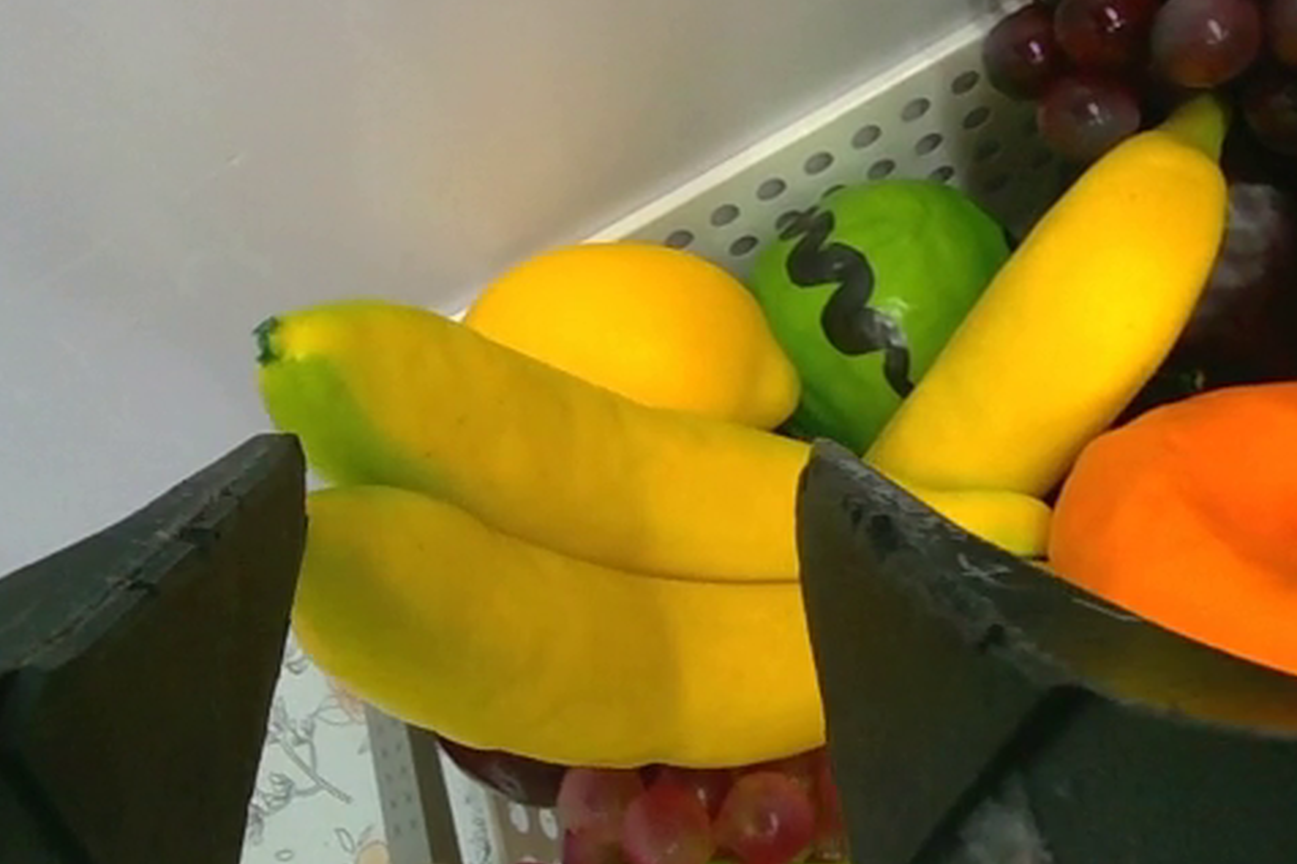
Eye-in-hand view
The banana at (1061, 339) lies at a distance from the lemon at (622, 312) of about 9.6 centimetres.
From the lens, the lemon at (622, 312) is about 27.6 centimetres away.
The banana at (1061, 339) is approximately 3.4 centimetres in width.
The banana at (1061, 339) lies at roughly 23.0 centimetres from the camera.
